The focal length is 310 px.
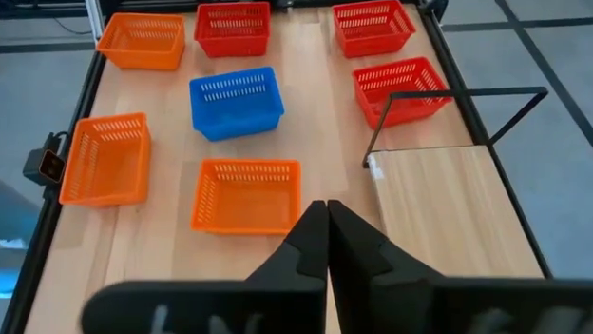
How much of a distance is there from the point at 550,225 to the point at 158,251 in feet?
5.131

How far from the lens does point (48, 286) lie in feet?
1.428

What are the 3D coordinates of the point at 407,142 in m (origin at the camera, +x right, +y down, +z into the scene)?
(0.205, -0.046, 0.564)

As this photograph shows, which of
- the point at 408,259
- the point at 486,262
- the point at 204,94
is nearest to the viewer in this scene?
the point at 408,259

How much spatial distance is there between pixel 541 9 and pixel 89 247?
2.650 m

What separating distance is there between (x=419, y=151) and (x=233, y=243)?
1.108 feet

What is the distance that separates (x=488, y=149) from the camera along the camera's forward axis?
0.521 meters

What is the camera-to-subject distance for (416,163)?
0.499 meters

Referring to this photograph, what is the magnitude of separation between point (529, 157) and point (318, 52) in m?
1.347

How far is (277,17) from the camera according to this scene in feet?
2.369

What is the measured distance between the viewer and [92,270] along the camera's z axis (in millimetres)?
447

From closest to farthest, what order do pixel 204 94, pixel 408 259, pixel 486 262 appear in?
1. pixel 408 259
2. pixel 486 262
3. pixel 204 94

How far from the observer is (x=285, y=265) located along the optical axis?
0.062 meters

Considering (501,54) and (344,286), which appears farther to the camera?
(501,54)

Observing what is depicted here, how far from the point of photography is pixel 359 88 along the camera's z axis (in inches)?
21.80

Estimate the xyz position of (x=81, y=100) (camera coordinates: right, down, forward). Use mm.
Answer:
(-422, -131, 589)

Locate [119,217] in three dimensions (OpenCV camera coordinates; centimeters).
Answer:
(-28.5, 8.1, 48.6)

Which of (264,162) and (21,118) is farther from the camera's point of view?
(21,118)

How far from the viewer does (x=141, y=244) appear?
18.39 inches

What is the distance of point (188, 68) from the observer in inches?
25.14

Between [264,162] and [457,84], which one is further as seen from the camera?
[457,84]

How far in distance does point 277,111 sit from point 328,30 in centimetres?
30.6

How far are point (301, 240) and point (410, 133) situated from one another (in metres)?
0.548
